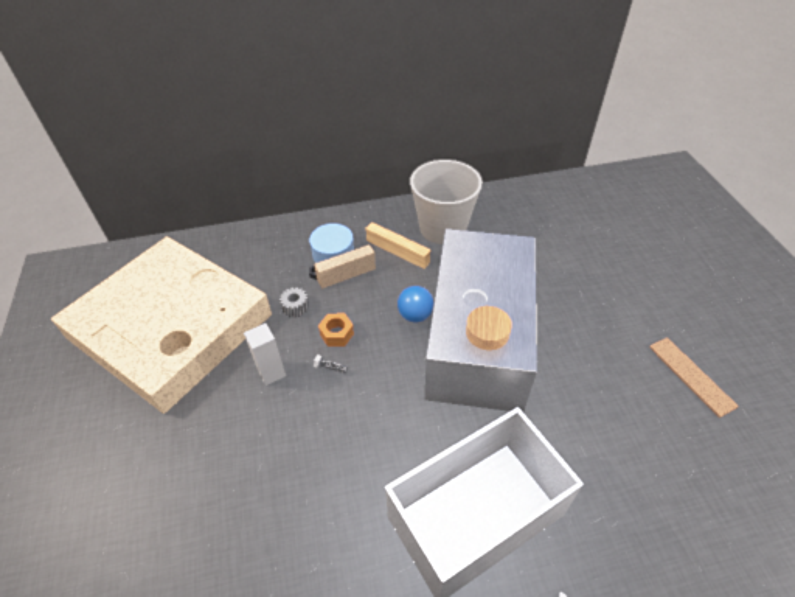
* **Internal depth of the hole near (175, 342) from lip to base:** 3 centimeters
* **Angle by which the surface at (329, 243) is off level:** 1 deg
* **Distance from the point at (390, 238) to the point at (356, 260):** 6 centimeters
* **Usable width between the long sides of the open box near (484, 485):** 7 centimeters
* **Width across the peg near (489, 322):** 4 centimeters
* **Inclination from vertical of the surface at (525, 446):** 0 deg
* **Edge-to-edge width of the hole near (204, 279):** 3 centimeters
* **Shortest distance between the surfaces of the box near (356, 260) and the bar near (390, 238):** 3 centimeters
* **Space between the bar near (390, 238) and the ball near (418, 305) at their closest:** 5 centimeters
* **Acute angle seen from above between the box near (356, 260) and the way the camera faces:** 64 deg
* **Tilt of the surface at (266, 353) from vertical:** 0 deg
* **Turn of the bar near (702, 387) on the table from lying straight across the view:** 63 deg
